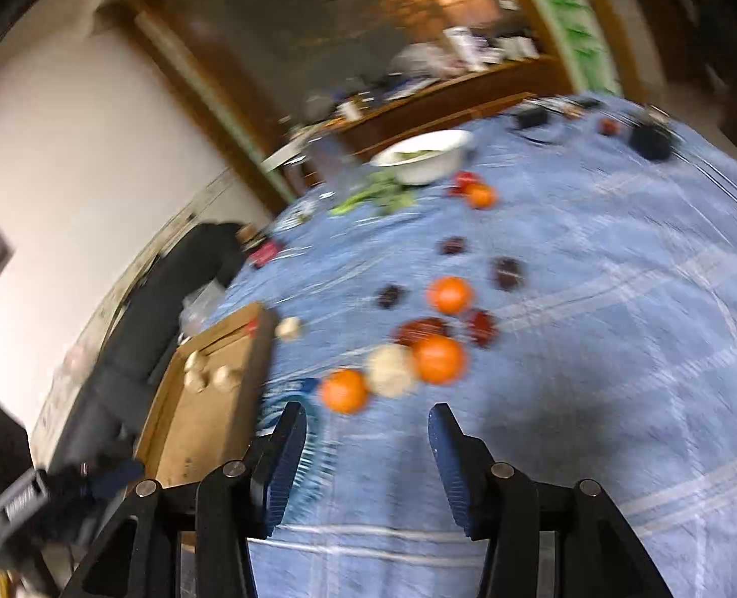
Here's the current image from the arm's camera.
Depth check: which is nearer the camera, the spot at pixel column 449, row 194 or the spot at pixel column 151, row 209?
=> I'd say the spot at pixel column 449, row 194.
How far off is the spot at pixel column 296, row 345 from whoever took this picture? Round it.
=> It's about 34 centimeters away.
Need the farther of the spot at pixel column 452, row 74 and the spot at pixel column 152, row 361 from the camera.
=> Farther: the spot at pixel column 152, row 361
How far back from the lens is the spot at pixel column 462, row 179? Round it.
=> I'd estimate 37 centimeters.
